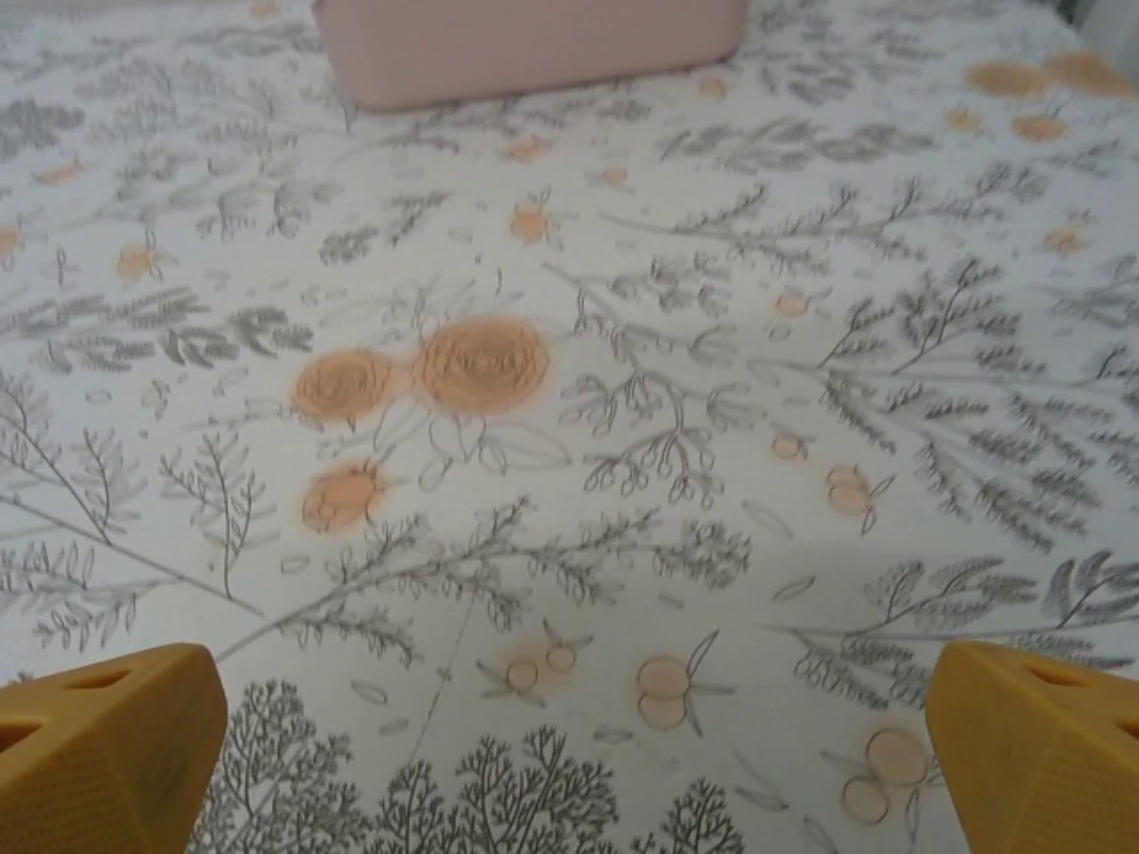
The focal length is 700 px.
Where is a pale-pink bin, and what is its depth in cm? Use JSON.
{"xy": [401, 54], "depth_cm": 27.4}
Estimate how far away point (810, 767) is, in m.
0.14
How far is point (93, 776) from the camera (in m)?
0.07
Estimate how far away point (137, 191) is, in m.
0.27
